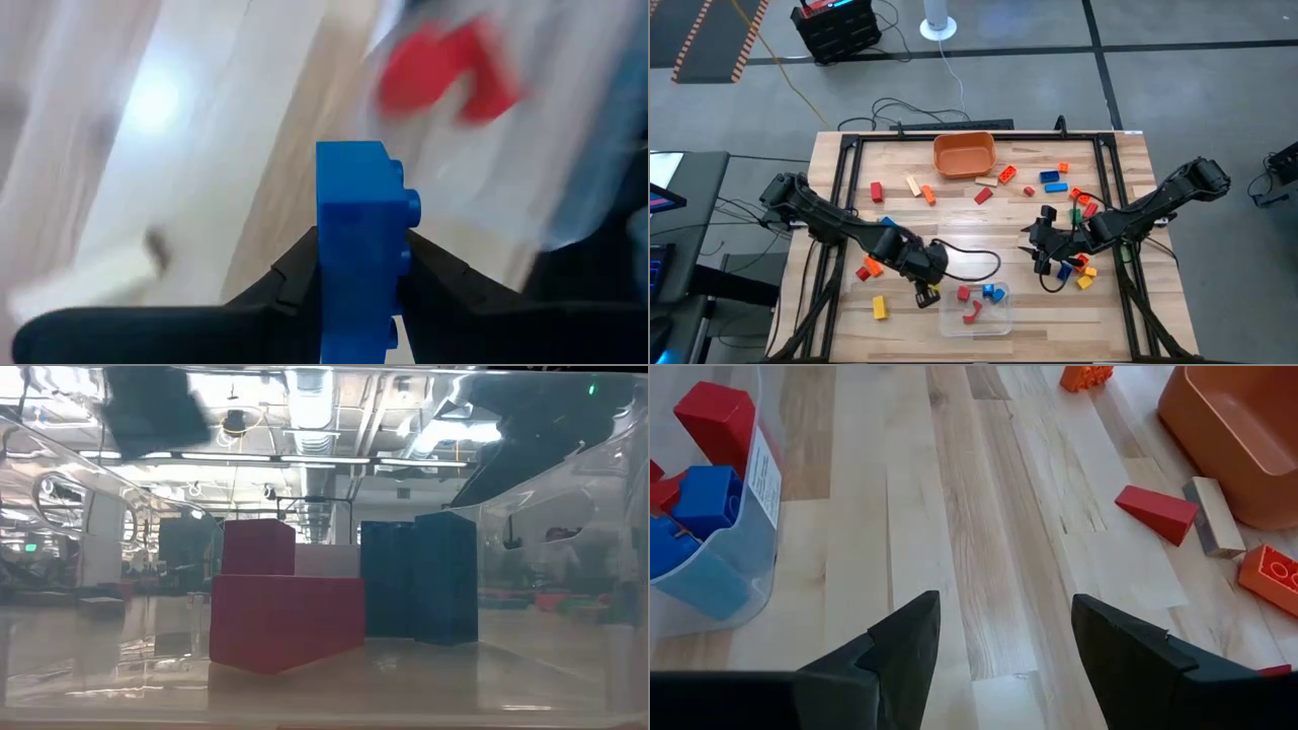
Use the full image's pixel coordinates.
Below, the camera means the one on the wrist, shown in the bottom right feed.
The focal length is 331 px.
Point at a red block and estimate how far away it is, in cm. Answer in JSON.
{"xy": [1156, 513], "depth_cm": 27.1}
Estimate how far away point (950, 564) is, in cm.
23.8
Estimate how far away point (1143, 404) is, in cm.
36.5
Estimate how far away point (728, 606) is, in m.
0.179
